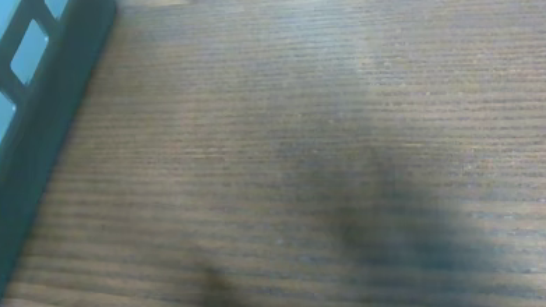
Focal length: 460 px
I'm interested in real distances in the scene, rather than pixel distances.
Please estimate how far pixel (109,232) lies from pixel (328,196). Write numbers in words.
Four inches

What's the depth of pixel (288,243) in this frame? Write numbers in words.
Seven inches

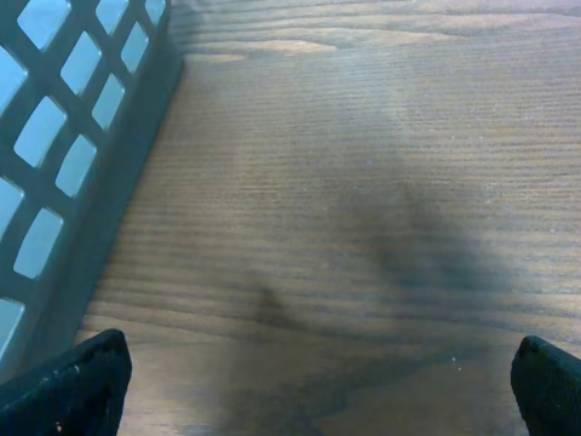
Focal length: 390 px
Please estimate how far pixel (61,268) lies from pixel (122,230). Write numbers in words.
Two inches

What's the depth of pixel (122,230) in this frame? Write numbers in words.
Nine inches

